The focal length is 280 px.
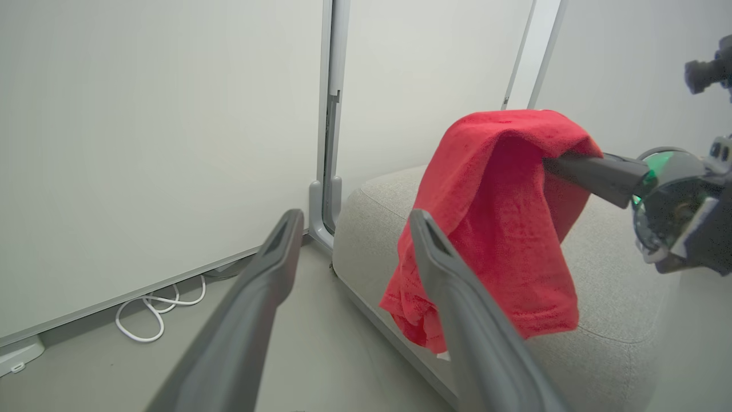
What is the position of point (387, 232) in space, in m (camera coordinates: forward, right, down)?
(0.503, 0.039, 0.063)

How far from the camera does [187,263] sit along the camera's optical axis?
661 millimetres

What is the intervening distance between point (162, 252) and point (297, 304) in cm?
33.6

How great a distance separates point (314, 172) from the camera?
814mm

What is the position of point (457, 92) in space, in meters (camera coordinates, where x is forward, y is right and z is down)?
(1.115, 0.369, -0.423)

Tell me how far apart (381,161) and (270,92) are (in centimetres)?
46.3

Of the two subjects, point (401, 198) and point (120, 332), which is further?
point (120, 332)

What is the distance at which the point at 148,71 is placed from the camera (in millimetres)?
474

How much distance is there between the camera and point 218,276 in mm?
763

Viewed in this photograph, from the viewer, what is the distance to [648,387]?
29.3 cm

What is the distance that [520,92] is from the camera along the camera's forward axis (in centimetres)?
134.0

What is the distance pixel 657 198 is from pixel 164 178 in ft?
2.298

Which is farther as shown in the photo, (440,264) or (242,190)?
(242,190)

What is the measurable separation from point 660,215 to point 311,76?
0.696 metres

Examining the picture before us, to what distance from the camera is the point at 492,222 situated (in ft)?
0.581

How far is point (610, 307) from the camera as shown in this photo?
1.060 feet

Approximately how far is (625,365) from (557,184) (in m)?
0.272

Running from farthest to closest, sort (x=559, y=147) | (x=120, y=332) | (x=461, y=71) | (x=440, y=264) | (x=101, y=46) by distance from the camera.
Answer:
(x=461, y=71) → (x=120, y=332) → (x=101, y=46) → (x=559, y=147) → (x=440, y=264)

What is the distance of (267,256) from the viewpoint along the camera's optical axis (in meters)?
0.083

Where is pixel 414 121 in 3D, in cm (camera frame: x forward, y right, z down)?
(101.3, 17.6, -28.0)

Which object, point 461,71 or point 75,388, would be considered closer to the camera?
point 75,388

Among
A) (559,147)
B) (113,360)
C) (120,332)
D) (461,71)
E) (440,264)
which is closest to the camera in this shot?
(440,264)

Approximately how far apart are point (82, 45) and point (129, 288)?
1.571 ft
